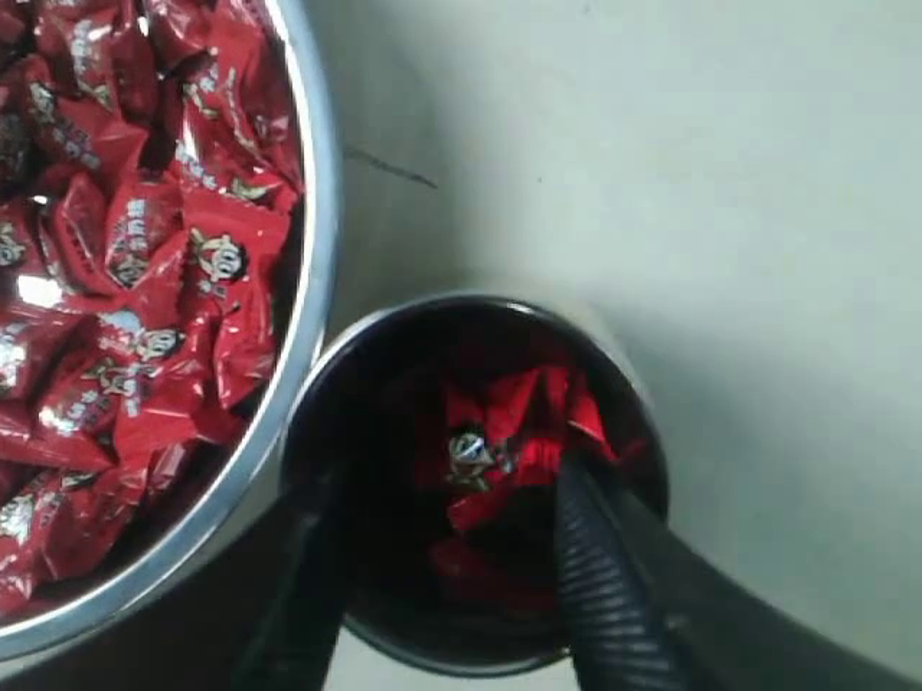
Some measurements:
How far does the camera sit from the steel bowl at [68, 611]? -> Approx. 6.7 in.
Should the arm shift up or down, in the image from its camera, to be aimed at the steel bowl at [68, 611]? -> Down.
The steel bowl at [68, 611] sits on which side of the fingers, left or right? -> Left.
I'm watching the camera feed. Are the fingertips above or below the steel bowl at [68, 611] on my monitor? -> Above.
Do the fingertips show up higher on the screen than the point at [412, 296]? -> No.
